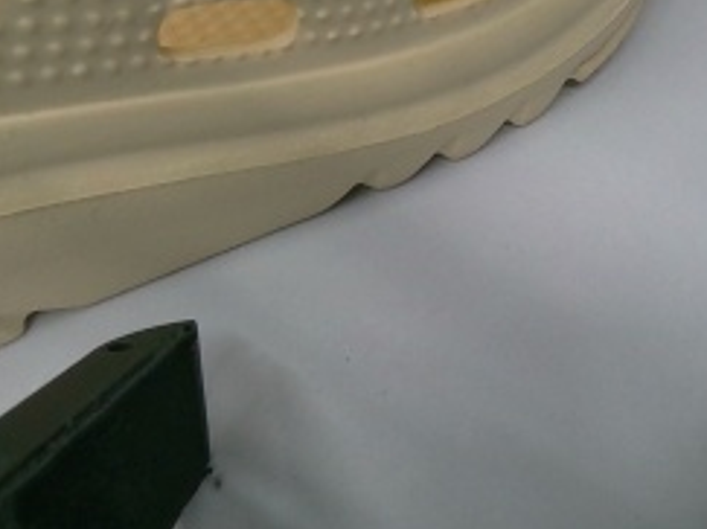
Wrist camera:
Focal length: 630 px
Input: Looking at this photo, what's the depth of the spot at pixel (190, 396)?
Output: 0.080 m.
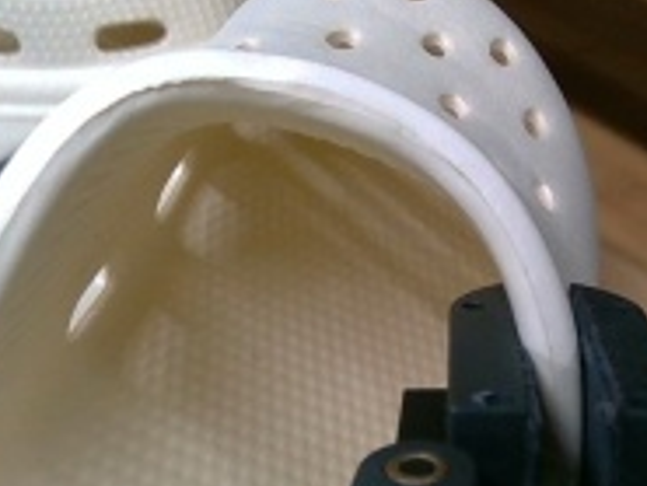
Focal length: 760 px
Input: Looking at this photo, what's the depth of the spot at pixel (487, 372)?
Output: 0.081 m.
